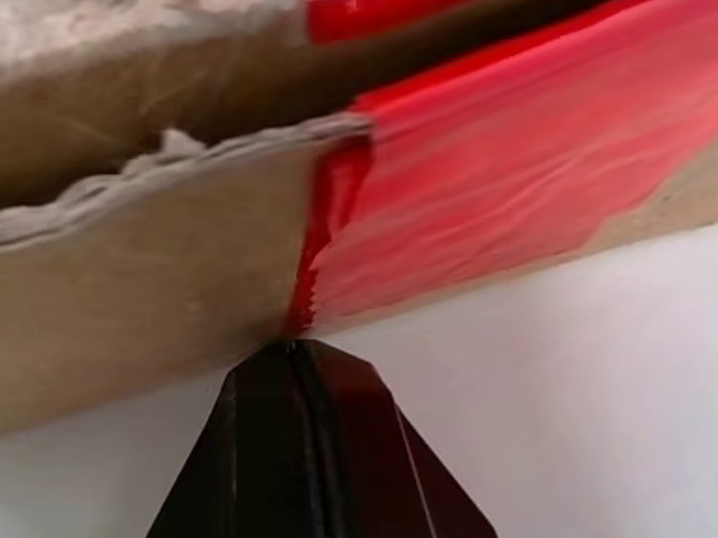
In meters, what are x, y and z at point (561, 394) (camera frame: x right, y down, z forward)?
(0.025, 0.016, 0.098)

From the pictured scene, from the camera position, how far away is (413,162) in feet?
0.19

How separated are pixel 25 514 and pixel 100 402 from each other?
17 mm

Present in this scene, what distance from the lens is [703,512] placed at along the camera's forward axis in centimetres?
9.4

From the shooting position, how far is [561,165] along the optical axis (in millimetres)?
68

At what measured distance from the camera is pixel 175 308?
67 mm

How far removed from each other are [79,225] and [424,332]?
0.05 meters

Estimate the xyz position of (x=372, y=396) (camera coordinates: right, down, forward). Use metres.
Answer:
(0.001, 0.012, 0.073)

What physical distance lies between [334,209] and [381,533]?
2.7 cm

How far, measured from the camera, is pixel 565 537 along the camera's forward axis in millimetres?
90

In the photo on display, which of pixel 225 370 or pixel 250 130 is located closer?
pixel 250 130

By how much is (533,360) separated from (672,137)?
3.6 cm

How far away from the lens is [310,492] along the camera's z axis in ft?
0.20

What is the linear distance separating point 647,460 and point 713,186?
3.4 centimetres

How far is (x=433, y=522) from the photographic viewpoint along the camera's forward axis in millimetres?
63

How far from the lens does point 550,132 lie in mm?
63

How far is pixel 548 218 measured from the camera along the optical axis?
0.08 metres

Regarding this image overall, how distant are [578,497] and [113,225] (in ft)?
0.22

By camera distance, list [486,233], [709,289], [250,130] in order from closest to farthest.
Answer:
[250,130] < [486,233] < [709,289]

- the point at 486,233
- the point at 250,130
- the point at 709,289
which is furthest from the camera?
the point at 709,289

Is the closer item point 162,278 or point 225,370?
point 162,278

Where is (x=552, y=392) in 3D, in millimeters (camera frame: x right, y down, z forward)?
(24, 16, 98)
